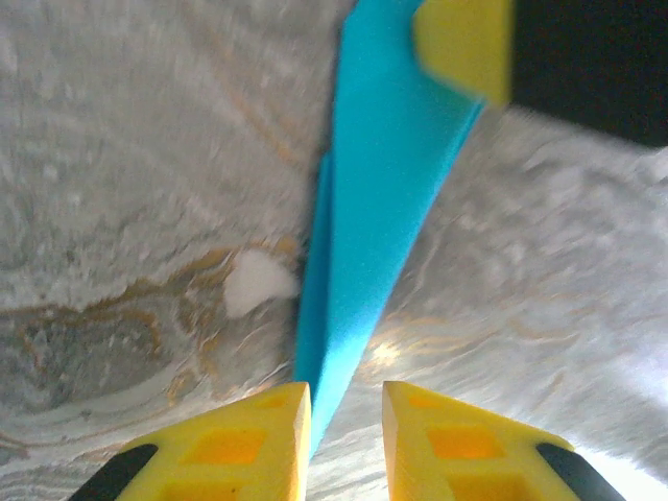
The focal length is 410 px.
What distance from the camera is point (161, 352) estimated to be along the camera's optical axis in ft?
0.343

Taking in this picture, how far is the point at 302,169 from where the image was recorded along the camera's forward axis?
114 millimetres

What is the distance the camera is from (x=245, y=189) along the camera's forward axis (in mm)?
108

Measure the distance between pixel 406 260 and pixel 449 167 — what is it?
0.113 ft

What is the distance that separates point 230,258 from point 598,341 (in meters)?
0.185

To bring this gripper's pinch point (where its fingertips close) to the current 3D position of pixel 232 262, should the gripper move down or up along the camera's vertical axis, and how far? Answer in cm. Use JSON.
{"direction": "up", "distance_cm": 3.2}

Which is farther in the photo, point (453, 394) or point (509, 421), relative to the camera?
point (453, 394)

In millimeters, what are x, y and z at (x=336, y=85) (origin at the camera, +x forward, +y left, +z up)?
(115, 1, 47)

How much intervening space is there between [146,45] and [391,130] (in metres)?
0.068

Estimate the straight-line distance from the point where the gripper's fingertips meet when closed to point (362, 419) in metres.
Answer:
0.051

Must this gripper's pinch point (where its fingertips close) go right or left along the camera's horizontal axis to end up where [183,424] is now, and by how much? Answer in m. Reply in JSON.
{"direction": "left", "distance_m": 0.028}

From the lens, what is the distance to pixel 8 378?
9.0 centimetres

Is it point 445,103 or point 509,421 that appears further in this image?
point 445,103

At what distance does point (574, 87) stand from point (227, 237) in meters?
0.090

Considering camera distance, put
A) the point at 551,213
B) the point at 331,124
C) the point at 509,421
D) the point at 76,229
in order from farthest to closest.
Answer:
the point at 551,213, the point at 331,124, the point at 76,229, the point at 509,421

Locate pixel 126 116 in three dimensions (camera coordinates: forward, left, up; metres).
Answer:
(0.093, 0.049, 0.031)

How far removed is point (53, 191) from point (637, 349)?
0.873 feet

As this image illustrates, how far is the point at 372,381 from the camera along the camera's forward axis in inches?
5.42

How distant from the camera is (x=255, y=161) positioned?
0.355ft

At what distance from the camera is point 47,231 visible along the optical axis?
0.089m

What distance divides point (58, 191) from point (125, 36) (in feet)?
0.123

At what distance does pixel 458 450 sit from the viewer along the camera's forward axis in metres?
0.071

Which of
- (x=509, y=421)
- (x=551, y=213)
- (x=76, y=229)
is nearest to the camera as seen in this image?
(x=509, y=421)

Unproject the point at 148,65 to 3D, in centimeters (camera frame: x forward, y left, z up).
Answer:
(9.3, 4.4, 4.3)

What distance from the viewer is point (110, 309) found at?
0.097 m

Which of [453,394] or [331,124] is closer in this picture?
[331,124]

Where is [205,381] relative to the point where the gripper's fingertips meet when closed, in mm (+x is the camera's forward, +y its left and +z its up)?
(18, 38, 0)
